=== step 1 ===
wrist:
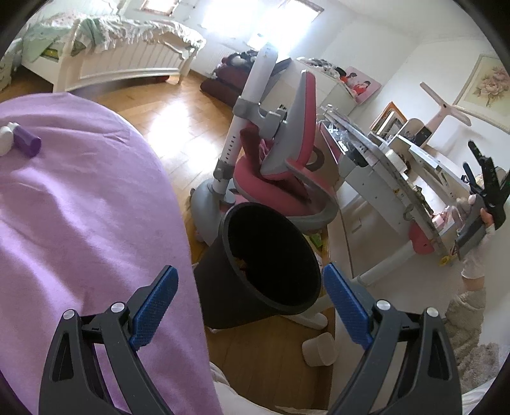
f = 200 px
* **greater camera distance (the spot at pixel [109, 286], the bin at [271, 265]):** The bin at [271, 265]
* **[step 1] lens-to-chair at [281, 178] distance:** 65.1 centimetres
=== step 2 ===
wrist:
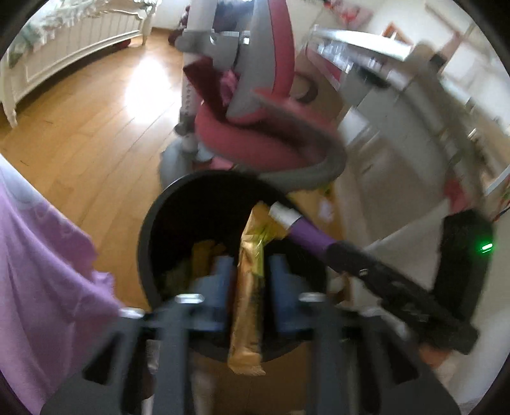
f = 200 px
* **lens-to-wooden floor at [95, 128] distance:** 72.8 centimetres
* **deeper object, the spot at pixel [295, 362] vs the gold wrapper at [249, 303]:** The spot at pixel [295, 362]
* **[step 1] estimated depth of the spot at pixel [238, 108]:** 65.0 centimetres
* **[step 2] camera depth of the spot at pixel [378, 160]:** 84.2 centimetres
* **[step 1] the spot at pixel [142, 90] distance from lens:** 149.7 centimetres
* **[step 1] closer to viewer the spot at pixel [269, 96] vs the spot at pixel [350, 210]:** The spot at pixel [350, 210]
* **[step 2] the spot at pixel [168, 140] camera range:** 90.0 centimetres
